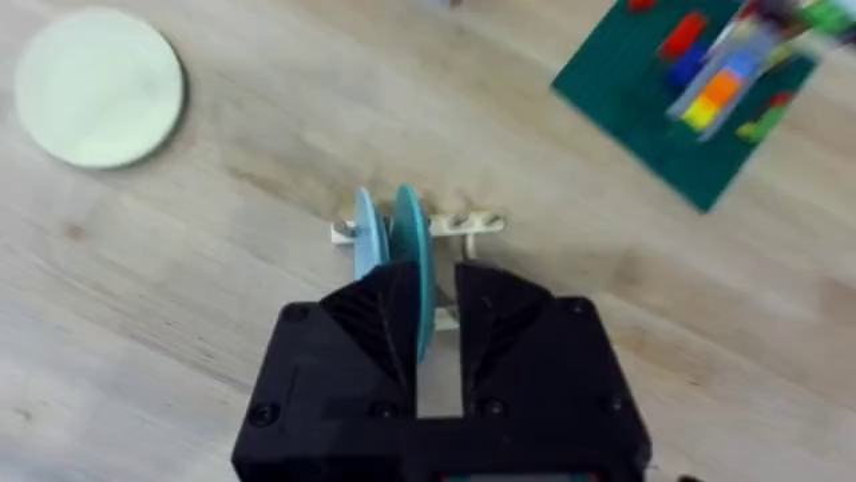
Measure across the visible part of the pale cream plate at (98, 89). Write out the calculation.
Actual span ≈ 12.2 cm
Edges: (14, 89), (189, 89)
Span in pixels = 189 - 14 = 175 px
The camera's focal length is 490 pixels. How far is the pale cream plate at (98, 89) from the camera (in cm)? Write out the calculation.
Depth = focal length × actual span / span in pixels = 490 × 12.2 / 175 = 34.2 cm
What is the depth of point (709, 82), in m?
0.319
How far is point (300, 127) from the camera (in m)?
0.369
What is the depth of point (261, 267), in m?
0.361
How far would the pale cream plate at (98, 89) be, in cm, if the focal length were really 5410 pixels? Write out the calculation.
Depth = focal length × actual span / span in pixels = 5410 × 12.2 / 175 = 377.2 cm
